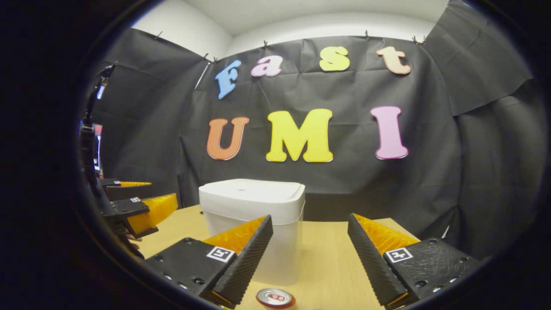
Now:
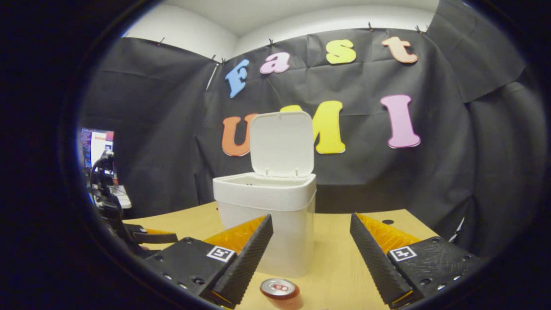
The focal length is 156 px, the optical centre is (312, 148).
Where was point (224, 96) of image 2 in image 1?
[212, 97]
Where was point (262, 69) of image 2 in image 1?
[253, 72]
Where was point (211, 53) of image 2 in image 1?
[204, 51]
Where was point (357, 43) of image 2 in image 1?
[352, 51]
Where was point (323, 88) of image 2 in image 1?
[313, 95]
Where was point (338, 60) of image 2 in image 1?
[331, 67]
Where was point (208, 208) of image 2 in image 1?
[190, 212]
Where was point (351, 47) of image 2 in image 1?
[345, 55]
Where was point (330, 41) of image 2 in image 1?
[325, 48]
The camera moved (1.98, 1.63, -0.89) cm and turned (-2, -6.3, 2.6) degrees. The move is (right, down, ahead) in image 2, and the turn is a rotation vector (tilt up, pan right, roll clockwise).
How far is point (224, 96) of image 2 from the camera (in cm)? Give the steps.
Same point in image 1: (212, 97)
Lens distortion: too large to triangulate
Depth: about 100.4 cm
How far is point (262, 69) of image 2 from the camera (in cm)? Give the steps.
Same point in image 1: (253, 72)
Lens distortion: too large to triangulate
Depth: about 94.8 cm
